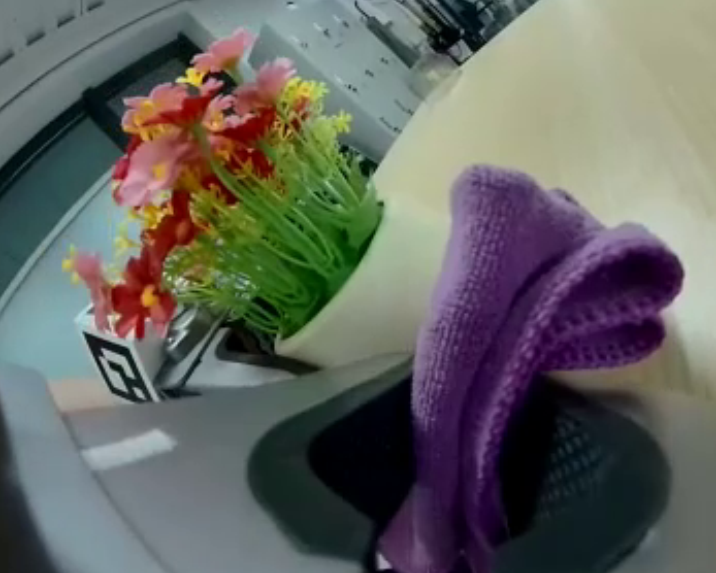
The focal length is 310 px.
From where this photo was taken, how far away is pixel (283, 308)?
=> about 6.4 in
Out of pixel (424, 440) and pixel (504, 258), which one is the farther away?
=> pixel (424, 440)
Is the cloth at (527, 308) nearer the camera than pixel (386, 122) is? Write 1 for yes and 0 for no.
=> 1
How far are the cloth at (527, 308) and pixel (504, 258) from each other?
=> about 0.6 in
